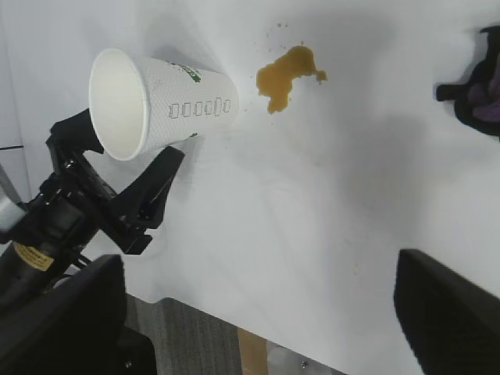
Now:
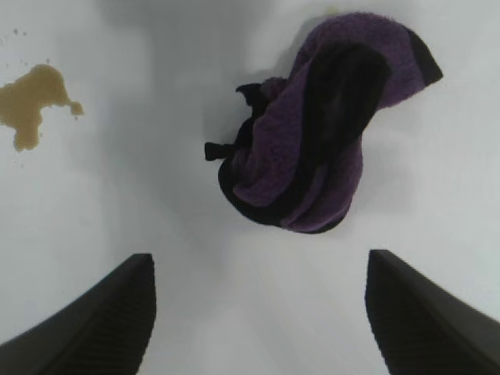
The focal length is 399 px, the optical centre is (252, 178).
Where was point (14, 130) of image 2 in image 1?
[269, 98]
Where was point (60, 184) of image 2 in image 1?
[301, 137]
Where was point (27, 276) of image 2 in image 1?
[267, 211]
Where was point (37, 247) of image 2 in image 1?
[277, 187]
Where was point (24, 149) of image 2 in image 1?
[275, 111]
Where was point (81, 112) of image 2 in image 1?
[325, 78]
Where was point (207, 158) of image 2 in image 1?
[438, 99]
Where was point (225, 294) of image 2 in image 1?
[443, 222]
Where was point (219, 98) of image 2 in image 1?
[449, 51]
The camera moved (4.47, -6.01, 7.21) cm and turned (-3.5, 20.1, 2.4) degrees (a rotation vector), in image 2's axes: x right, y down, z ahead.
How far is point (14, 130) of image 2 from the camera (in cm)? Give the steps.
In image 1: (269, 98)
Lens distortion: small
Corrected for the turn = (269, 98) rotated by (3.5, -20.1, -2.4) degrees = (120, 70)
Parallax in x = 120 - 14 = 106 px
Pixels from centre = 120 - 252 = -132 px
Depth = (focal length × move right - pixels from centre × move ahead) / parallax = (399 × 4.47 - (-132) × 7.21) / 106 = (1783.53 - (-951.72)) / 106 = 2735.25 / 106 = 25.8 cm
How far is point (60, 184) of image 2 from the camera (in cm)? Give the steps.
In image 1: (301, 137)
Lens distortion: small
Corrected for the turn = (301, 137) rotated by (3.5, -20.1, -2.4) degrees = (157, 112)
Parallax in x = 157 - 60 = 97 px
Pixels from centre = 157 - 252 = -95 px
Depth = (focal length × move right - pixels from centre × move ahead) / parallax = (399 × 4.47 - (-95) × 7.21) / 97 = (1783.53 - (-684.95)) / 97 = 2468.48 / 97 = 25.4 cm
